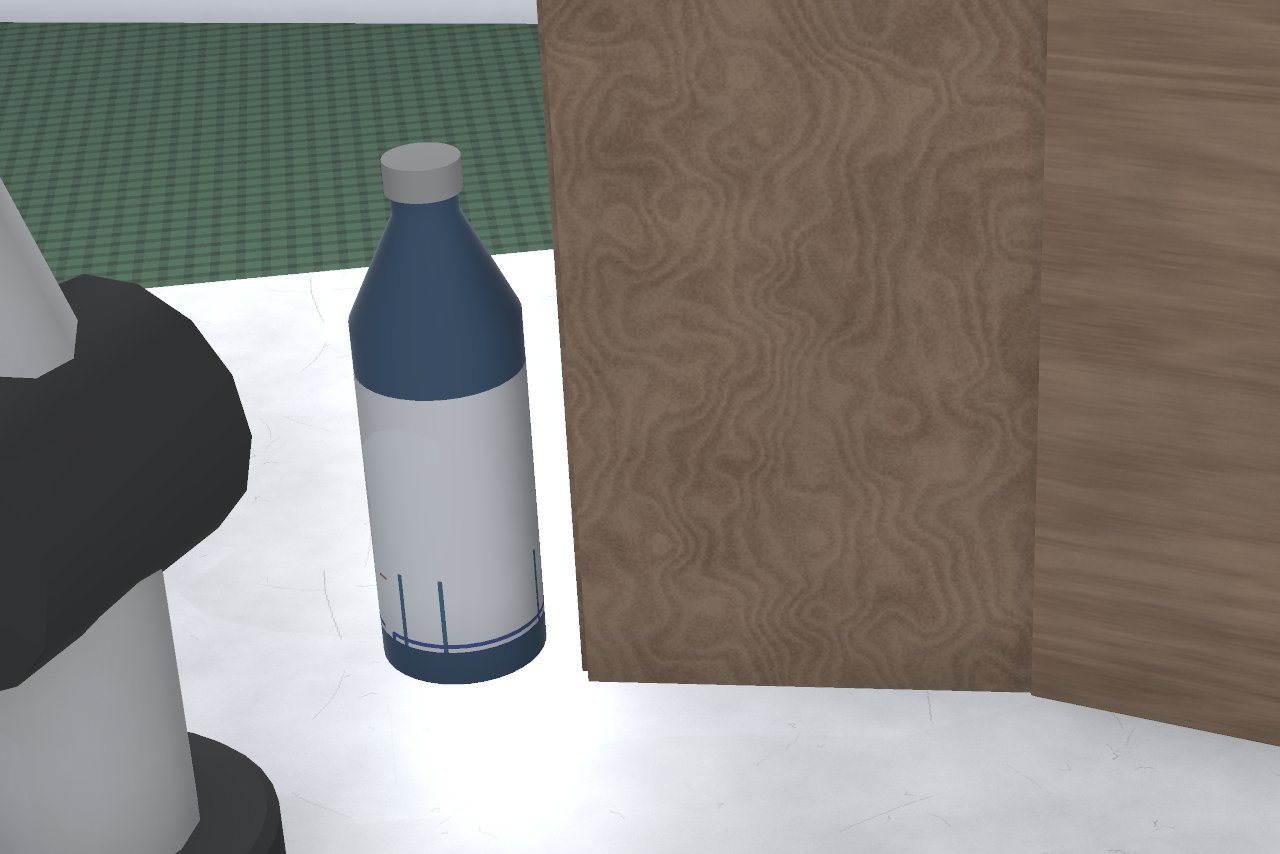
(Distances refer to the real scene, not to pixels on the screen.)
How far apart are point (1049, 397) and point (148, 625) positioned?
33.3cm

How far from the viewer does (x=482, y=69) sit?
3798 mm

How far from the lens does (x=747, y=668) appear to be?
1.016 m

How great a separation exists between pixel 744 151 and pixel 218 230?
2.443 m

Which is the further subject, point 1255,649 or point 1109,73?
point 1255,649

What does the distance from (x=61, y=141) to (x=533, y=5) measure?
2.556ft

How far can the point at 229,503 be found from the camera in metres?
0.861

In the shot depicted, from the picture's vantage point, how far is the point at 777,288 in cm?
94.0

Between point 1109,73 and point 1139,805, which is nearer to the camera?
point 1109,73

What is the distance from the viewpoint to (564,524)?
3.754 feet

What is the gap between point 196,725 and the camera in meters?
1.013

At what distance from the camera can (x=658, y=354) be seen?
0.958 meters

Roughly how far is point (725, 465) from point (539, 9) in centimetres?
18.8

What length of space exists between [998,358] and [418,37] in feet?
10.152

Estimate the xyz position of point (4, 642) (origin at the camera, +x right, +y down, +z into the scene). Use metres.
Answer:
(-0.195, 0.066, 0.791)

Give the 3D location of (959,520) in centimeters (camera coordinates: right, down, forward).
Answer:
(12.1, 3.5, 97.5)

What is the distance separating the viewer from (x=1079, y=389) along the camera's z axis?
932 millimetres

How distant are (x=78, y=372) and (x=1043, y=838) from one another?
0.377m

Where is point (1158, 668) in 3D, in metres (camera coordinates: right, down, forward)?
(0.195, 0.091, 0.968)

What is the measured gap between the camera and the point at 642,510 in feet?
3.246
